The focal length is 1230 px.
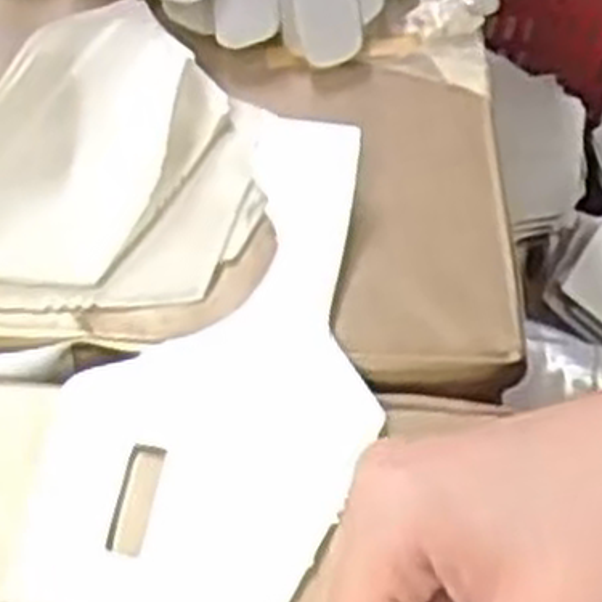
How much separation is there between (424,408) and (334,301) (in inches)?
1.71

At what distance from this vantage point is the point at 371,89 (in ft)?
1.491

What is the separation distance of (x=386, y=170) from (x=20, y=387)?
0.147 meters

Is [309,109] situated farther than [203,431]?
Yes

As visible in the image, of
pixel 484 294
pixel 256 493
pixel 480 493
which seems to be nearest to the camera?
pixel 480 493

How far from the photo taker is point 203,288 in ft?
1.306

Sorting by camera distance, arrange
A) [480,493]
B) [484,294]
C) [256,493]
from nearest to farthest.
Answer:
1. [480,493]
2. [256,493]
3. [484,294]

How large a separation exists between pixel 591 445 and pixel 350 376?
0.103m

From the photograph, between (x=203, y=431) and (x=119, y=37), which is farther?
(x=119, y=37)

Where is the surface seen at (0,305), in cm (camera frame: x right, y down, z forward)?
(-9.6, 0.2, 38.7)

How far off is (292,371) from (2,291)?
0.095 meters

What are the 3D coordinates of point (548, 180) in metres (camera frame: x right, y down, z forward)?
(0.161, -0.079, 0.812)

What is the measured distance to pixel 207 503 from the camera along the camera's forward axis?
1.189ft

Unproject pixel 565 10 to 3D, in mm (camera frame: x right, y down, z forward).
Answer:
(178, -196, 826)

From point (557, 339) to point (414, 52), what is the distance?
28.2 centimetres

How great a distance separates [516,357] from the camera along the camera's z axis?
0.398 m

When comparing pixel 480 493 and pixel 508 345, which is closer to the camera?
pixel 480 493

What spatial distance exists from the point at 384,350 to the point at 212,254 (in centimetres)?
6.4

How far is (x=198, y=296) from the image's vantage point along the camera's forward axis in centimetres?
39.6

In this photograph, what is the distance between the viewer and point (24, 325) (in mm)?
388

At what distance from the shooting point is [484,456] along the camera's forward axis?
0.298 m

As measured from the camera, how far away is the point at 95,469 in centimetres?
36.4

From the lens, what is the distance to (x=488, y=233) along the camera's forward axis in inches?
16.92
